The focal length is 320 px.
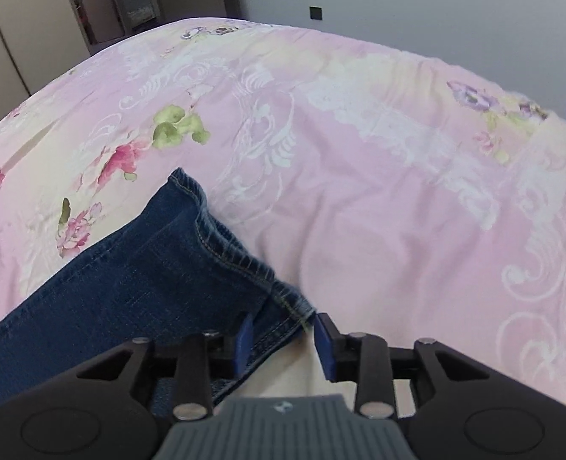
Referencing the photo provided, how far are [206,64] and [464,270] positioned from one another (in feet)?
1.678

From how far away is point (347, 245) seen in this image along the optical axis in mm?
243

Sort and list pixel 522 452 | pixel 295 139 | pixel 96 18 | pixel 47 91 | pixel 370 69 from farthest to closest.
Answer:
pixel 96 18
pixel 47 91
pixel 370 69
pixel 295 139
pixel 522 452

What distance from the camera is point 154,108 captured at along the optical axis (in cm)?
42.7

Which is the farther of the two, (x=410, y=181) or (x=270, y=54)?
(x=270, y=54)

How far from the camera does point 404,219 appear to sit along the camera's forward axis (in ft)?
0.821

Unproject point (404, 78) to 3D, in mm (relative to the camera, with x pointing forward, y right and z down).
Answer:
(385, 168, -214)

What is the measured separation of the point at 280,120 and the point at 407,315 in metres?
0.260

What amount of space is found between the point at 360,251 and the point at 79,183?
35.1 cm

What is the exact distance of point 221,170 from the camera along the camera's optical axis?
1.055ft

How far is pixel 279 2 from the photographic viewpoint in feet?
5.563

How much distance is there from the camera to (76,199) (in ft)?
1.087

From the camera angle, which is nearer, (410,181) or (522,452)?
(522,452)

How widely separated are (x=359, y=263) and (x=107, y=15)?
4.529 m

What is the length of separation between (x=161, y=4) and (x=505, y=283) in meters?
2.907

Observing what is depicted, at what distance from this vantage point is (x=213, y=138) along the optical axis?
36.1cm

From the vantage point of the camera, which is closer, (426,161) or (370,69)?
(426,161)

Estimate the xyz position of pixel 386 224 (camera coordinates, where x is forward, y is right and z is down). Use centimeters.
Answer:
(25.0, 8.5, -0.5)

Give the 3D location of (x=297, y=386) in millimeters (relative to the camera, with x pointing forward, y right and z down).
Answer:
(185, 9, 100)

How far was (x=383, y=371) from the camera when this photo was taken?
0.071 metres

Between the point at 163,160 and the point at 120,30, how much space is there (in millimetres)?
4168

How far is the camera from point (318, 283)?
8.94 inches

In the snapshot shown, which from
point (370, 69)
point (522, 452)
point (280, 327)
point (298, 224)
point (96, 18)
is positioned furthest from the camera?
point (96, 18)
